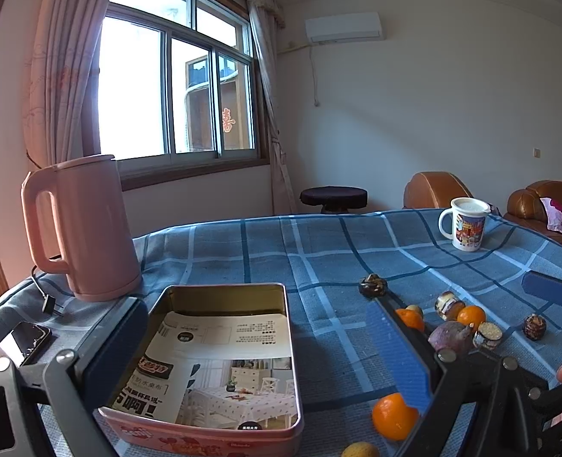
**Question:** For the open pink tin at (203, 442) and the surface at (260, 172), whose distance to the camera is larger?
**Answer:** surface at (260, 172)

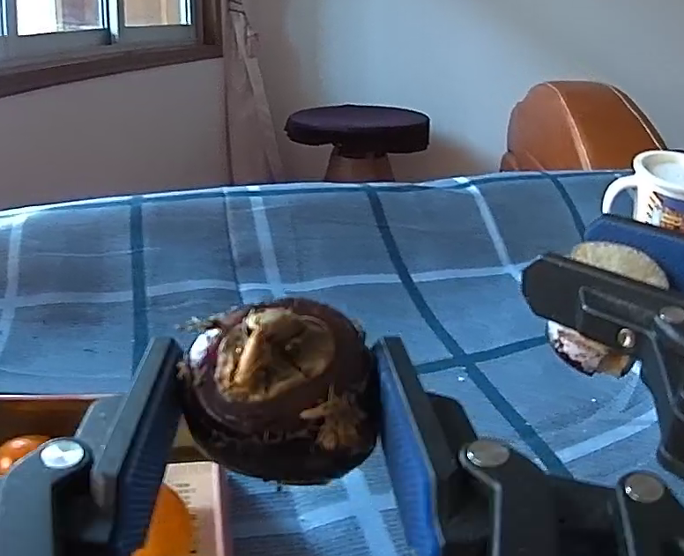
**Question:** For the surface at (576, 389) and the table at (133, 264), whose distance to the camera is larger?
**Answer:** table at (133, 264)

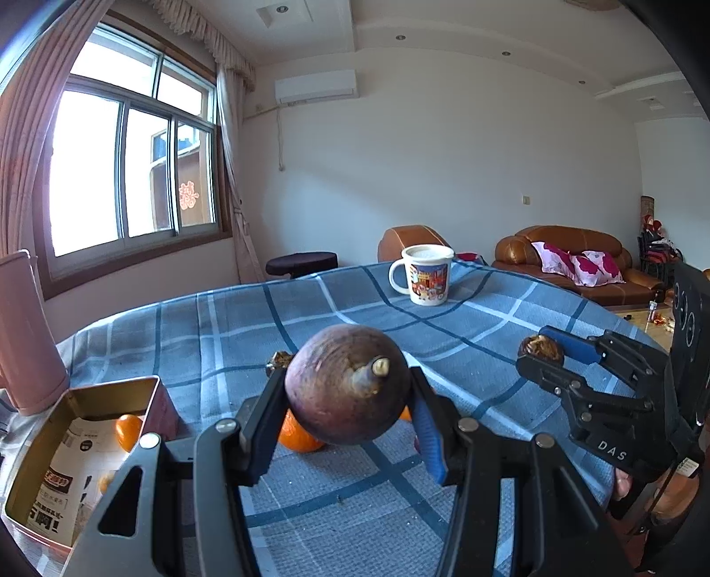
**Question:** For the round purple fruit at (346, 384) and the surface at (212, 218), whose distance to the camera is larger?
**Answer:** surface at (212, 218)

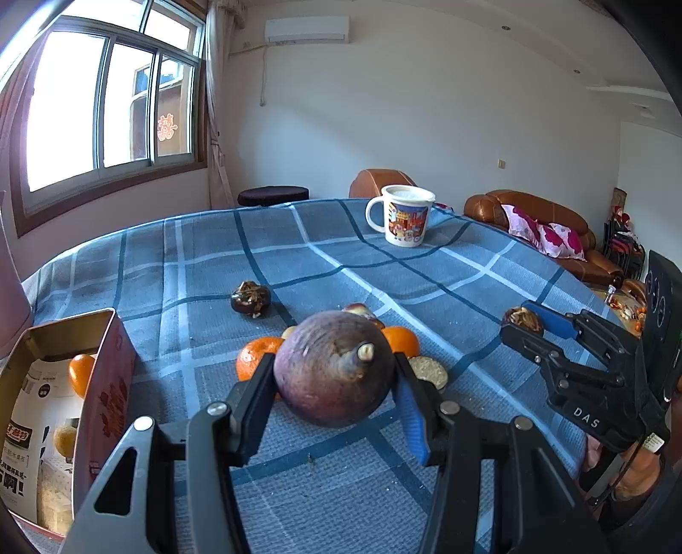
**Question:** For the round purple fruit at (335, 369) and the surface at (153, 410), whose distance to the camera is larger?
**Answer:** surface at (153, 410)

